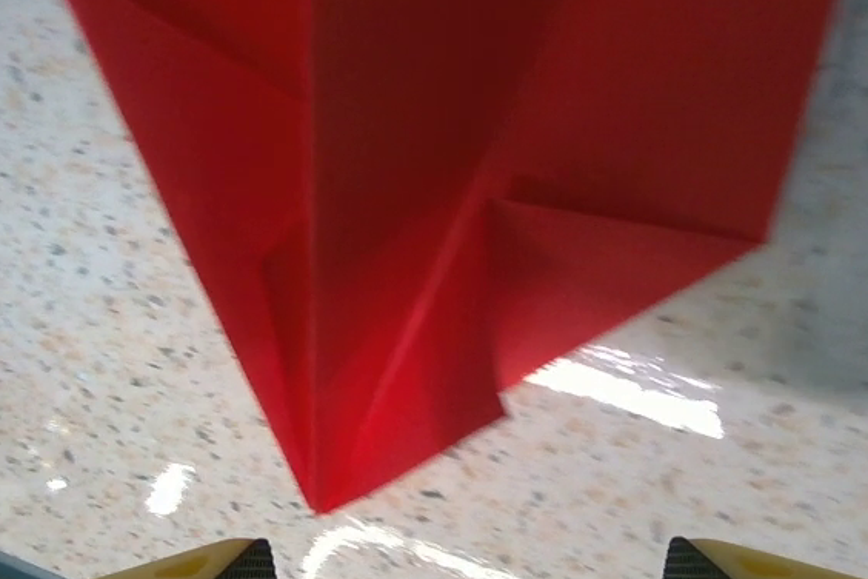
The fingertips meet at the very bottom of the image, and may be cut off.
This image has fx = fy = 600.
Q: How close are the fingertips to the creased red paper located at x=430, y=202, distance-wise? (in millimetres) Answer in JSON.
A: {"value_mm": 65}
